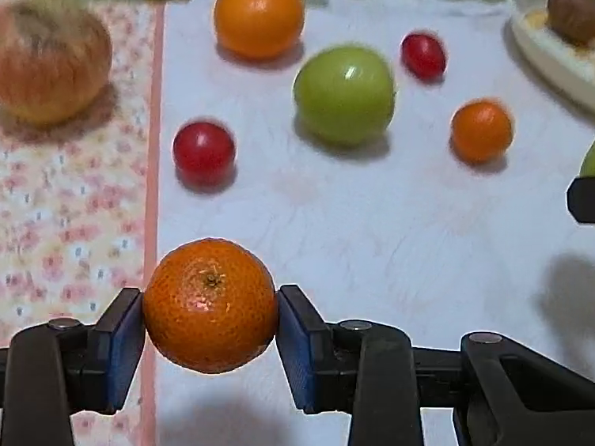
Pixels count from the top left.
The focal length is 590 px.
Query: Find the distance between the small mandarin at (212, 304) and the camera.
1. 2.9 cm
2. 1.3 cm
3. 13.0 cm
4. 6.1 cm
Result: 3
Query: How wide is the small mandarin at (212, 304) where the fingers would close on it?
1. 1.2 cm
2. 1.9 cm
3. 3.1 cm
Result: 3
